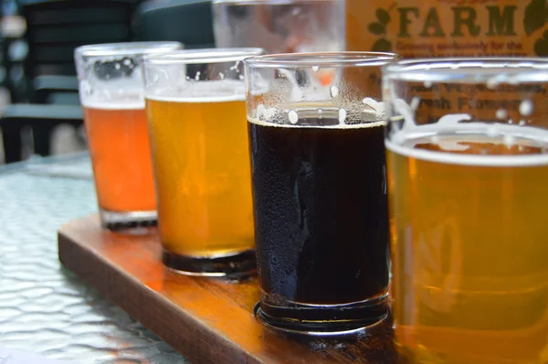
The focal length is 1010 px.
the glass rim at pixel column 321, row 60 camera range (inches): 14.6
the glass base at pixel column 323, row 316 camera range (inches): 14.9
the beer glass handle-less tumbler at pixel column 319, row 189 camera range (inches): 14.4
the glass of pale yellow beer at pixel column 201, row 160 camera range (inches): 17.1
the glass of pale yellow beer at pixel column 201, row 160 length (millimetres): 98
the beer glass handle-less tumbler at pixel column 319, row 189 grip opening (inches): 1.9
